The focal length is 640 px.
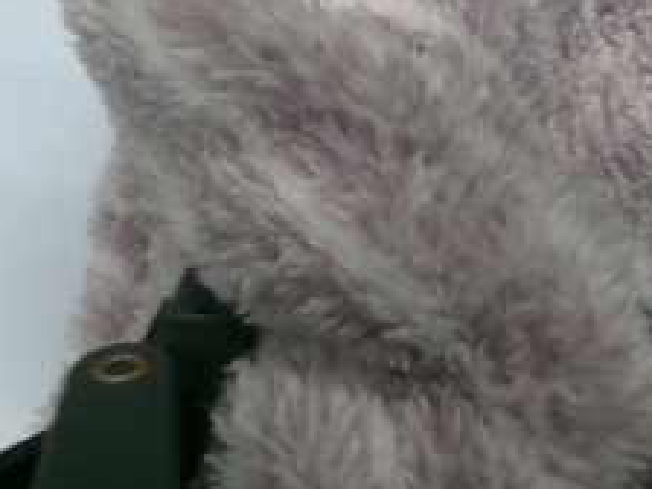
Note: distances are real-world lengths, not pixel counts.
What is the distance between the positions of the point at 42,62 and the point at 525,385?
122 mm

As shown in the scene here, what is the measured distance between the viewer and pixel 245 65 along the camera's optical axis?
0.219 ft

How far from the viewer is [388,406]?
0.206 ft

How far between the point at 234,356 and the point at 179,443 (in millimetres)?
15

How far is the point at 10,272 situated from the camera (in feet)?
0.383

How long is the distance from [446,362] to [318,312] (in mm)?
14

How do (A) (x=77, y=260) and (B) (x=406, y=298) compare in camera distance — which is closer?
(B) (x=406, y=298)

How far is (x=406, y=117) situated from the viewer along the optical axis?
0.214 ft

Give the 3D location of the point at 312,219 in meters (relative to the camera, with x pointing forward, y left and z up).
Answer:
(0.064, 0.001, 0.002)

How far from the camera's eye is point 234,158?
68 mm

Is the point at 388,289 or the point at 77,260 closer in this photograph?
the point at 388,289

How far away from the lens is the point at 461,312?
6.2cm

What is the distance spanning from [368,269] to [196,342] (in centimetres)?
2.6

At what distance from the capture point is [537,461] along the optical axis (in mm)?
59

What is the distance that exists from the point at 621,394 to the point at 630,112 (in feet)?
0.149

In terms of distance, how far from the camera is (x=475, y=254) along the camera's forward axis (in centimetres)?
6.3

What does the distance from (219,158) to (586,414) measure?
0.045 m

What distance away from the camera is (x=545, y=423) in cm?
6.0

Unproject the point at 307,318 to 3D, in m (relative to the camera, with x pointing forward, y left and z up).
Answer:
(0.065, 0.002, -0.008)

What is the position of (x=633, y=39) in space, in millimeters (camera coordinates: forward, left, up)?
(90, -44, 29)

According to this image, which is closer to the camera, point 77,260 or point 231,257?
point 231,257
